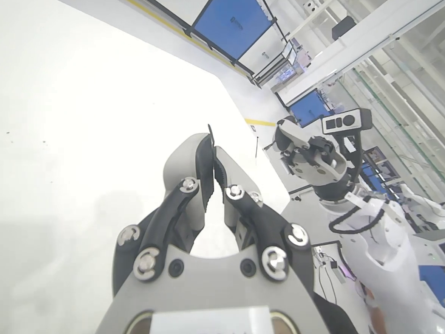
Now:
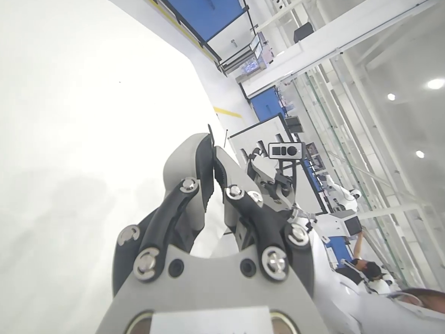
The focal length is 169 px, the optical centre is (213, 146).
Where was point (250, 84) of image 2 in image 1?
[287, 92]
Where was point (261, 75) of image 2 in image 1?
[299, 80]
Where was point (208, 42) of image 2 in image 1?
[239, 60]
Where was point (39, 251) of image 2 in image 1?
[85, 241]
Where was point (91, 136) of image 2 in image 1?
[129, 150]
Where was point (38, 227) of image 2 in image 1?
[86, 221]
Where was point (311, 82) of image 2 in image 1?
[363, 77]
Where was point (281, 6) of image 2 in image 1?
[314, 9]
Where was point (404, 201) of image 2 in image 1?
out of view
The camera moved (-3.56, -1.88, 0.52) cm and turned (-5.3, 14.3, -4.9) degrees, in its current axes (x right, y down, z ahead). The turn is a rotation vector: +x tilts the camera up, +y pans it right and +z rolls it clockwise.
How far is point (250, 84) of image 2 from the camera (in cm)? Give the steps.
In image 1: (287, 92)
Lens distortion: small
Without the rotation = (287, 92) rotated by (5.3, -14.3, 4.9) degrees = (247, 84)
Disparity in x = 247 - 250 = -3 px, too small to triangulate
Estimated depth ~ 396.2 cm
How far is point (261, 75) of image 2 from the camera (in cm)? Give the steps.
In image 1: (299, 80)
Lens distortion: small
Without the rotation = (299, 80) rotated by (5.3, -14.3, 4.9) degrees = (259, 74)
Disparity in x = 259 - 261 = -2 px, too small to triangulate
Estimated depth ~ 379.5 cm
